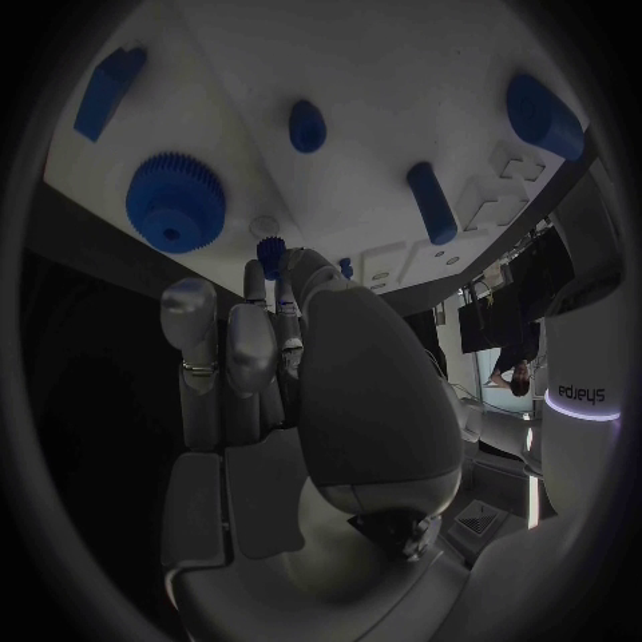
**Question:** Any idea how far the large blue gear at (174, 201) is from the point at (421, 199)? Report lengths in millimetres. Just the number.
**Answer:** 131

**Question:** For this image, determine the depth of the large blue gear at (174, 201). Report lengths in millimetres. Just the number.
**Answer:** 67

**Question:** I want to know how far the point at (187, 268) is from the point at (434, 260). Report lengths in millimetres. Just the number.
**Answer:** 297

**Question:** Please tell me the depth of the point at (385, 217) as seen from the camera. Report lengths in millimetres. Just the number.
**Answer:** 141

